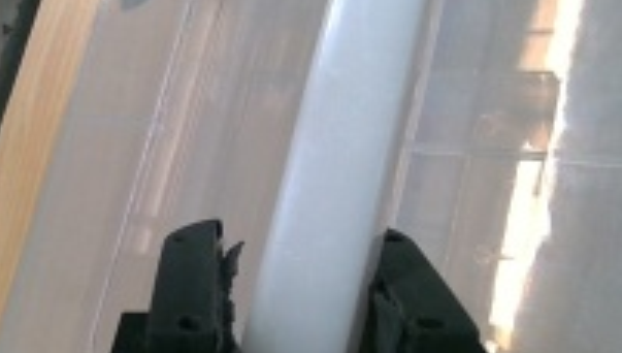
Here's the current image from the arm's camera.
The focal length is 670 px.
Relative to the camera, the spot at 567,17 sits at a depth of 31.7 cm.
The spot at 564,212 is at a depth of 28.9 cm.
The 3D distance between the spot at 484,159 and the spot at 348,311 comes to 23.2 cm.
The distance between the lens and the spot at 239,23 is 39.3 cm.
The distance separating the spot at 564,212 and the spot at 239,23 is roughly 20.5 cm.
